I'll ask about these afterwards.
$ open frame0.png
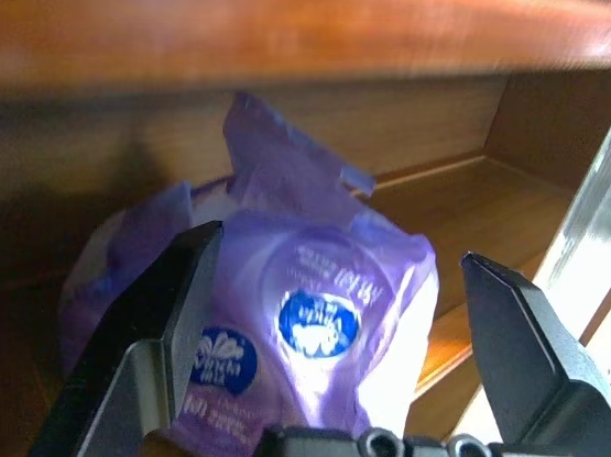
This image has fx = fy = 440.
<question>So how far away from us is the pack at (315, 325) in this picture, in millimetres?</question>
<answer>About 131 mm.</answer>
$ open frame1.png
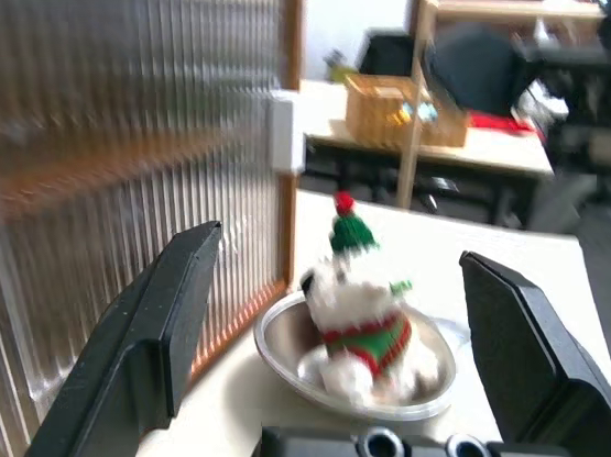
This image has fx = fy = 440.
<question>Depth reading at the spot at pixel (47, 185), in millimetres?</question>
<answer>About 184 mm.</answer>
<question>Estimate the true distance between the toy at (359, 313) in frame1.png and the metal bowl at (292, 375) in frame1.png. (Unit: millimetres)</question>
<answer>About 62 mm.</answer>
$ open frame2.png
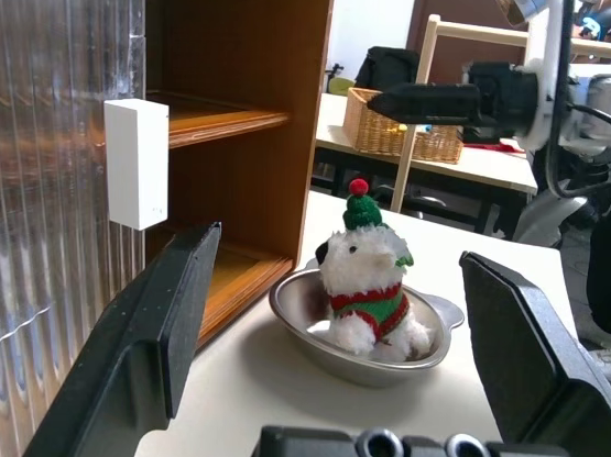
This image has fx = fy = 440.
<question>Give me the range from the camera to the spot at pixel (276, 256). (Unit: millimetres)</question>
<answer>About 471 mm.</answer>
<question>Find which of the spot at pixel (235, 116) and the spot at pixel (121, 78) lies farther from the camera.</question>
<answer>The spot at pixel (235, 116).</answer>
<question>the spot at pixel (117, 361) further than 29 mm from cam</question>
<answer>Yes.</answer>
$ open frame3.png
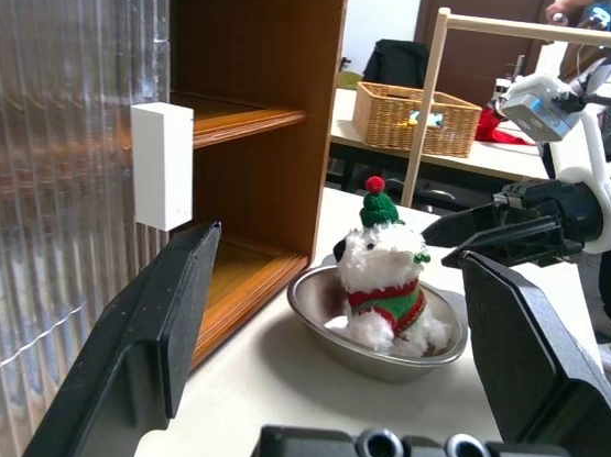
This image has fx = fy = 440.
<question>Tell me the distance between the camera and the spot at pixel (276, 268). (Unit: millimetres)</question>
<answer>About 439 mm.</answer>
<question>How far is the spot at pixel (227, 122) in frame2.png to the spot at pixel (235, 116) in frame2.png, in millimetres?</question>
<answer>About 30 mm.</answer>
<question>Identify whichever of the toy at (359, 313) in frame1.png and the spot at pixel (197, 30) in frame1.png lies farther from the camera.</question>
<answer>The toy at (359, 313) in frame1.png.</answer>
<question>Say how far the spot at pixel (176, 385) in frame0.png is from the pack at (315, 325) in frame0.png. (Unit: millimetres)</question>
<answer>About 56 mm.</answer>
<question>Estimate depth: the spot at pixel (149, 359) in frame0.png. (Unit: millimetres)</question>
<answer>About 75 mm.</answer>
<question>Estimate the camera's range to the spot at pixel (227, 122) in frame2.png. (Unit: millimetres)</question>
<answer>About 318 mm.</answer>
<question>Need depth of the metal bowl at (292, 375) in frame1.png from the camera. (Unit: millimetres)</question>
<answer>About 294 mm.</answer>
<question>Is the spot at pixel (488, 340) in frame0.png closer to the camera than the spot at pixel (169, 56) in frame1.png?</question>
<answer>Yes.</answer>
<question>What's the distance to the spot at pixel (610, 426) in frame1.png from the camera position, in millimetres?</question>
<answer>About 65 mm.</answer>
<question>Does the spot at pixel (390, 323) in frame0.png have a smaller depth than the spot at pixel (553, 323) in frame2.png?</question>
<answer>No.</answer>
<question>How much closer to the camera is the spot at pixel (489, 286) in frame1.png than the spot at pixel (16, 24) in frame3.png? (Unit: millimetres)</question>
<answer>55 mm.</answer>
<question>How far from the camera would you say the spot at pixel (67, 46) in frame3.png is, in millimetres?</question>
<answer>About 169 mm.</answer>
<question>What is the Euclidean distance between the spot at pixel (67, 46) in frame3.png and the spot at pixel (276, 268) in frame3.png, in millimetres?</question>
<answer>About 300 mm.</answer>
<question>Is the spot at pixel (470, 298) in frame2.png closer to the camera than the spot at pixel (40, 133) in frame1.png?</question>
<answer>Yes.</answer>
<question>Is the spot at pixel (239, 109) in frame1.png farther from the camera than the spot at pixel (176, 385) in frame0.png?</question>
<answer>Yes.</answer>
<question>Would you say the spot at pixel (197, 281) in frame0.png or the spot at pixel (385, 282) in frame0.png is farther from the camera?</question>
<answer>The spot at pixel (385, 282) in frame0.png.</answer>
